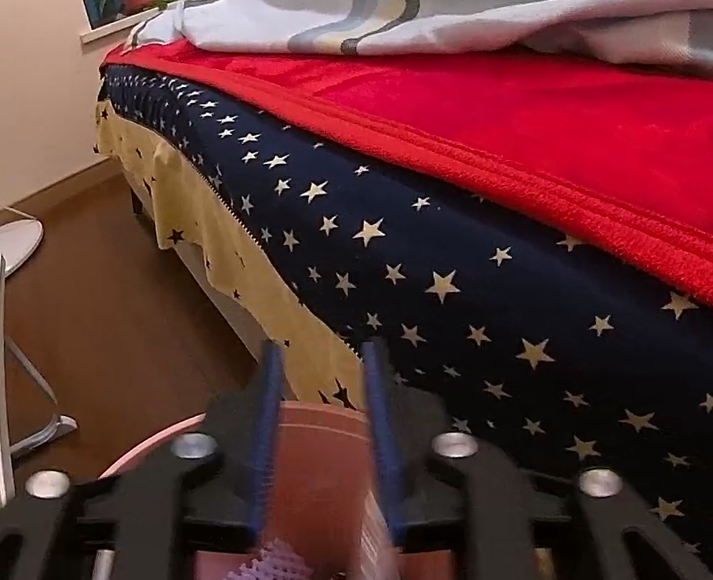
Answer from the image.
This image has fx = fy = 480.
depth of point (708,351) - 10.0 centimeters.
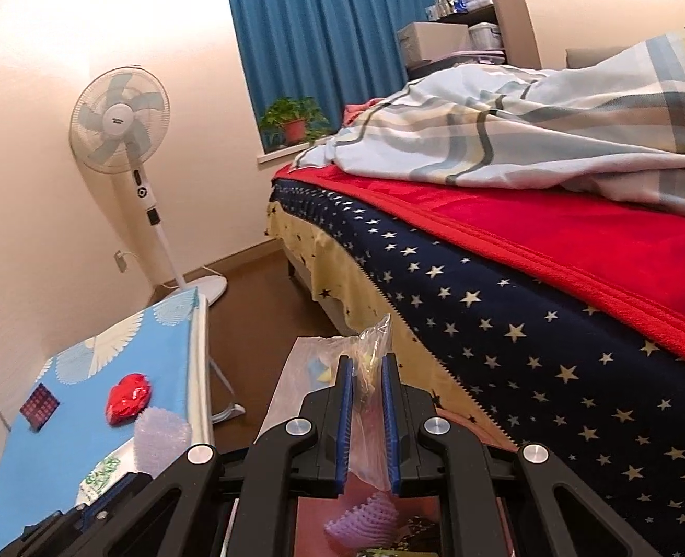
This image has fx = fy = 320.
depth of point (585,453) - 12.5 centimeters.
